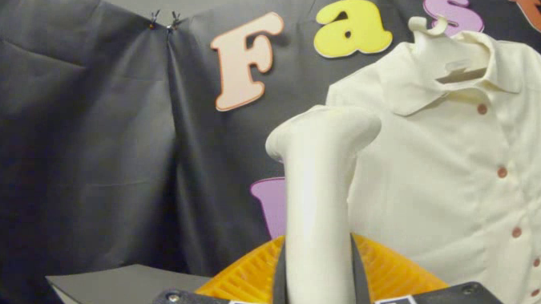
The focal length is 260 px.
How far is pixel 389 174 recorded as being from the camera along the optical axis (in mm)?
282

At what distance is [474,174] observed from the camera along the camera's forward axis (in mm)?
244

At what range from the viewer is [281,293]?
9.3 cm

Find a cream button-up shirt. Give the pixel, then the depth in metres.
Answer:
(485, 176), 0.238 metres

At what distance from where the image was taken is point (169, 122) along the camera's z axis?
75.8 cm

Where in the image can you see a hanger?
(445, 56)

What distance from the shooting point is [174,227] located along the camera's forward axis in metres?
0.686

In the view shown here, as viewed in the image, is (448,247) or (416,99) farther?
(416,99)

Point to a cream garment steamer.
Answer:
(320, 209)

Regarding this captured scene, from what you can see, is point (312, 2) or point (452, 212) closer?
point (452, 212)

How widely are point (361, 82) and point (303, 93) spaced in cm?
33.9

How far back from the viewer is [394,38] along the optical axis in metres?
0.614

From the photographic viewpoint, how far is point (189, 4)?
1810 mm

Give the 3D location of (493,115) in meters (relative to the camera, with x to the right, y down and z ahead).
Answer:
(0.282, -0.046, 0.244)

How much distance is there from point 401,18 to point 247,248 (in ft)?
2.939

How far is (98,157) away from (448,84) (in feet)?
2.523

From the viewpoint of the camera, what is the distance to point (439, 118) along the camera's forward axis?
273 mm

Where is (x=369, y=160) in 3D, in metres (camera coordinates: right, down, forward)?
(0.117, 0.014, 0.296)

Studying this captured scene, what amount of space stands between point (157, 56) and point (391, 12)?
2.660 ft
